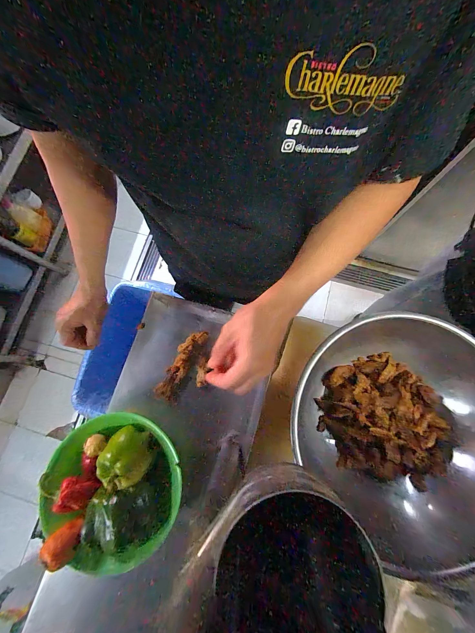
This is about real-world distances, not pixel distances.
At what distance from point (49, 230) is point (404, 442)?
5.834 feet

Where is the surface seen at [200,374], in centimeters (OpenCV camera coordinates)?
(-7.3, 11.4, 48.8)

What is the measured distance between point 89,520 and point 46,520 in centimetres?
9.8

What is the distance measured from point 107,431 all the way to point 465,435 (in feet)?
1.852

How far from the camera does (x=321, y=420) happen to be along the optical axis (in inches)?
16.30

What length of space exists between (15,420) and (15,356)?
14.09 inches

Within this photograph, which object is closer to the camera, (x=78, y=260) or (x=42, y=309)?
(x=78, y=260)

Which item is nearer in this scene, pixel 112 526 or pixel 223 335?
pixel 223 335

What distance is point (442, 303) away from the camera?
21.64 inches

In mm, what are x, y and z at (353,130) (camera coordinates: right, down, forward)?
(98, -156, 199)

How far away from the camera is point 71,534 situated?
36.8 cm

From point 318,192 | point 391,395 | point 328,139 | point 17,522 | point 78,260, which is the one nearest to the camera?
point 328,139

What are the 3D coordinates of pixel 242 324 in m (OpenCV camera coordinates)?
(0.006, 0.010, 0.298)

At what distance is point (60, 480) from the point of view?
389mm

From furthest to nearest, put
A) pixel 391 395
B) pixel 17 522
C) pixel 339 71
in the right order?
pixel 17 522 → pixel 391 395 → pixel 339 71

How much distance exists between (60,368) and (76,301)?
1298 millimetres

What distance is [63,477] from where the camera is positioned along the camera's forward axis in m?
0.393

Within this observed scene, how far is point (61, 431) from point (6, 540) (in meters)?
0.590

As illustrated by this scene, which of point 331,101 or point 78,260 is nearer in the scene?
point 331,101

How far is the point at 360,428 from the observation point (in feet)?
1.281

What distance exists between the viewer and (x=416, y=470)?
37.9cm

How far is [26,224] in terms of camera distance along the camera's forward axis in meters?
1.228

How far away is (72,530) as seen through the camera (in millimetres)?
370
